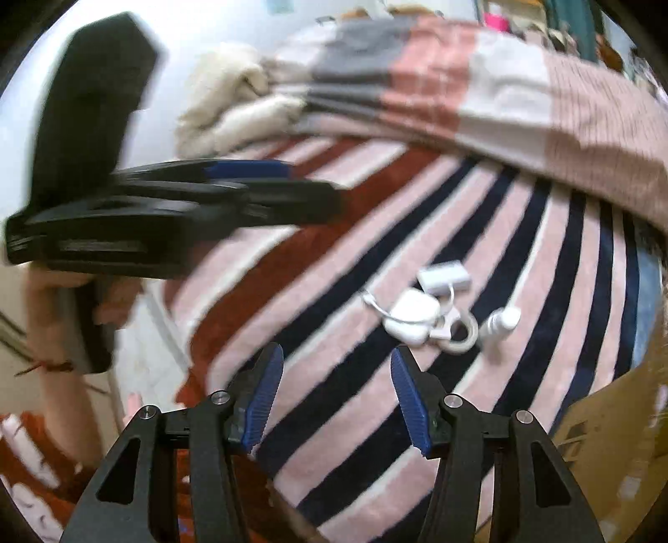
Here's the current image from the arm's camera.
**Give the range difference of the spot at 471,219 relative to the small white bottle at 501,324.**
133 mm

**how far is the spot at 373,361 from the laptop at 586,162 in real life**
no laptop in this image

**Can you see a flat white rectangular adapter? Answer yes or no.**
yes

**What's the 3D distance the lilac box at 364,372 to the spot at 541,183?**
not in this picture

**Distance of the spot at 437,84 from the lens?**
332 mm

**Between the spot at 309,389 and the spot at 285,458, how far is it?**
71 mm

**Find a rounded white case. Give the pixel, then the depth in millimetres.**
413,315, 225 mm

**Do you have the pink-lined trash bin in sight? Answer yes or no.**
no

